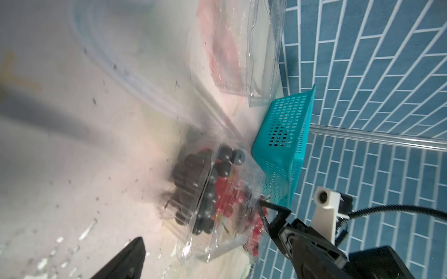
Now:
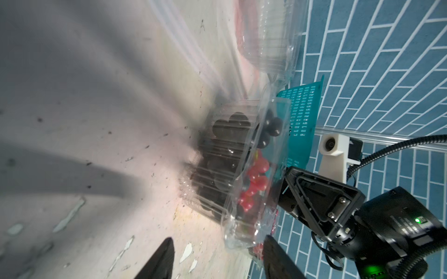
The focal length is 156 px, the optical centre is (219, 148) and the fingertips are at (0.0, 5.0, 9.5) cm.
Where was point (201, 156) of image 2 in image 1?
[175, 186]
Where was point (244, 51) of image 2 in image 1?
[222, 86]
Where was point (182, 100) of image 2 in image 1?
[163, 142]
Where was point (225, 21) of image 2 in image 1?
[200, 70]
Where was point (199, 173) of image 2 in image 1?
[173, 200]
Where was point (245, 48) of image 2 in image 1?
[222, 83]
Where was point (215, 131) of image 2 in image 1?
[186, 165]
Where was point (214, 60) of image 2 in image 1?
[191, 104]
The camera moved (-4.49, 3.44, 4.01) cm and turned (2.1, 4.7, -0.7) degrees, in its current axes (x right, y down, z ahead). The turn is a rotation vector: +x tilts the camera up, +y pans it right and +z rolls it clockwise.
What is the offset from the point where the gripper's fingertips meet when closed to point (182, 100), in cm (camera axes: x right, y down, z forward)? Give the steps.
Same point in image 1: (163, 142)
Lens distortion: small
With the camera's turn undone = (163, 142) rotated by (-2.1, -4.7, 0.7) degrees = (148, 147)
Shift in y = 147 − 100 = 47 px
Pixels from centre = 147 − 148 = -1 px
Depth = (focal length × move down − pixels from centre × move ahead) ÷ shift = (156 × 3.44 − (-1) × 4.01) ÷ 47 = (536.64 − (-4.01)) ÷ 47 = 540.65 ÷ 47 = 11.5 cm
Right of the camera ≈ -2.7 cm
Down from the camera ≈ -3.3 cm
From the fingertips = (right, down, depth) − fingertips = (-2.7, -3.3, 11.5) − (0.0, 5.0, 9.5) = (-2.7, -8.3, 2.0) cm
Between the fingers? no
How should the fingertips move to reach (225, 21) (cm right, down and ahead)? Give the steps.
Same point in image 1: (200, 70)
Lens distortion: small
With the camera's turn undone = (200, 70) rotated by (-2.1, -4.7, 0.7) degrees = (188, 76)
Shift in y = 76 − 21 = 55 px
Pixels from centre = 76 − 148 = -72 px
Depth = (focal length × move down − pixels from centre × move ahead) ÷ shift = (156 × 3.44 − (-72) × 4.01) ÷ 55 = (536.64 − (-288.72)) ÷ 55 = 825.36 ÷ 55 = 15.0 cm
Right of the camera ≈ 0.6 cm
Down from the camera ≈ -11.5 cm
From the fingertips = (right, down, depth) − fingertips = (0.6, -11.5, 15.0) − (0.0, 5.0, 9.5) = (0.6, -16.5, 5.5) cm
Between the fingers? no
